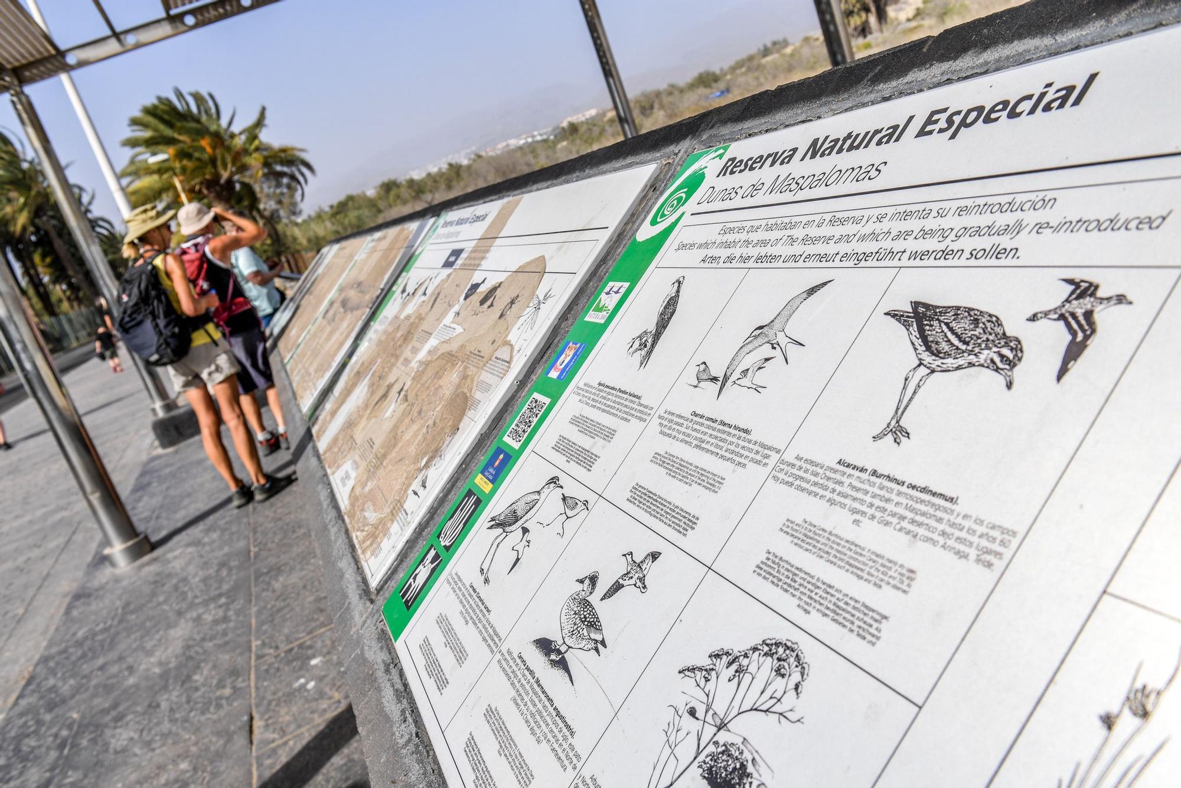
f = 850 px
I need to know which of the person in background at x=202, y=359 and the spot at pixel x=1113, y=367 is farther from the camera.
=> the person in background at x=202, y=359
Give the depth of the yellow tank top at x=167, y=287 relative to the camera.
=> 12.8 feet
Estimate the real-world distance between the yellow tank top at x=167, y=287 and the black backpack at x=151, y=316.
=> 0.5 feet
What's the range from the camera to the black backpack at x=151, y=316?
=> 12.7 feet
Work out how far the spot at pixel x=739, y=426 is from the camera's viewpoint.
=> 4.7 feet
Could you work out the distance between the person in background at x=202, y=359 and the spot at pixel x=739, y=426?
=> 11.5 feet
From this vantage point, how far off is the spot at pixel x=707, y=676?
=> 4.3 feet
Need depth of the spot at pixel x=928, y=422 from the camera.
=> 4.2 feet
